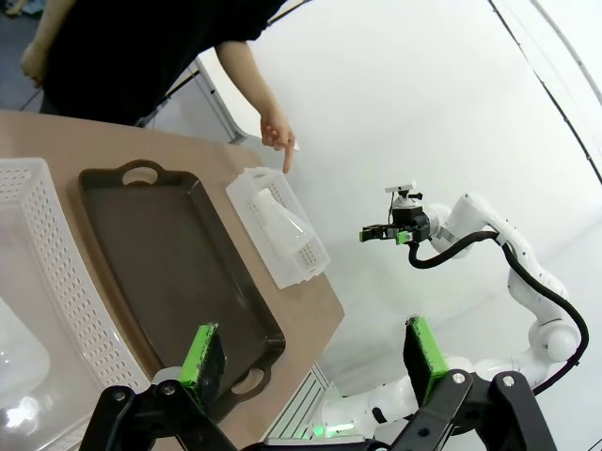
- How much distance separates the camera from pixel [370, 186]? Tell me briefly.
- 1.551 metres or so.
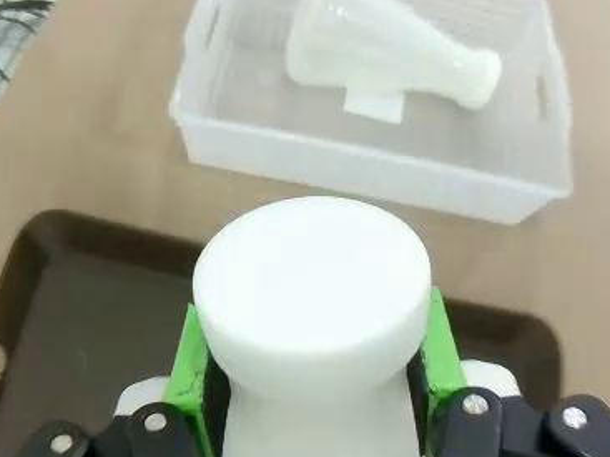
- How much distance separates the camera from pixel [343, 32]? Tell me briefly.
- 0.435 metres or so.
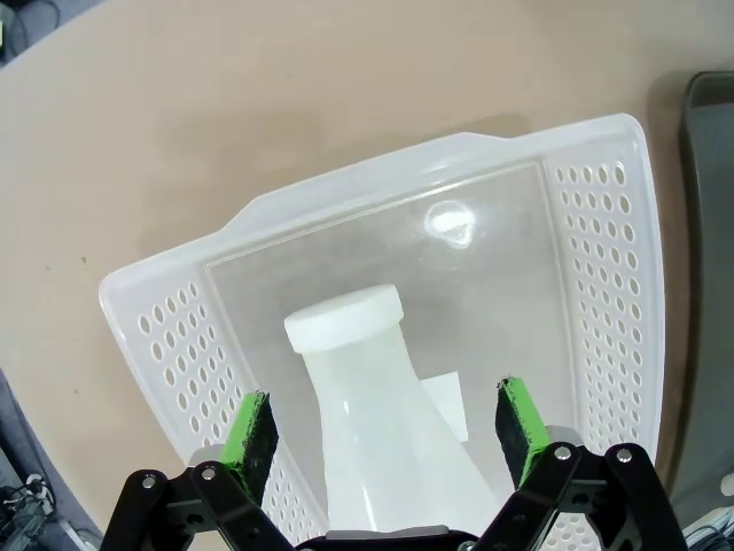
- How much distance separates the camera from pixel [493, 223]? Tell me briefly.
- 0.200 metres or so.
